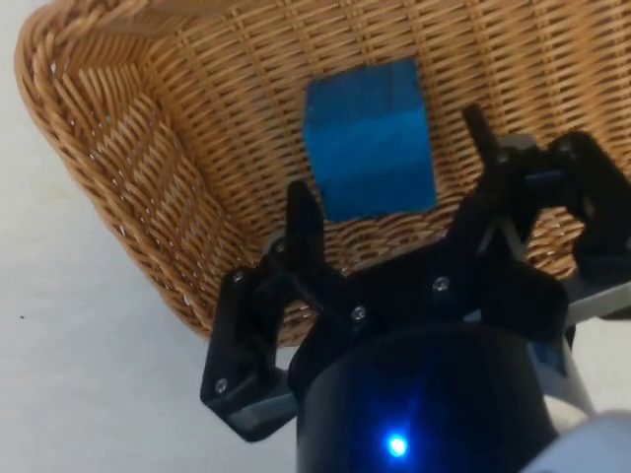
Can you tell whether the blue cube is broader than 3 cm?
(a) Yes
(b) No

a

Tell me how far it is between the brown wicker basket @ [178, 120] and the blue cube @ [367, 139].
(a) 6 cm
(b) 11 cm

b

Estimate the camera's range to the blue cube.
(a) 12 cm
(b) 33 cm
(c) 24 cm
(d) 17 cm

c

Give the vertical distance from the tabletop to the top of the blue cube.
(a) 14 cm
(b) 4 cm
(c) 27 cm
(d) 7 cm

d

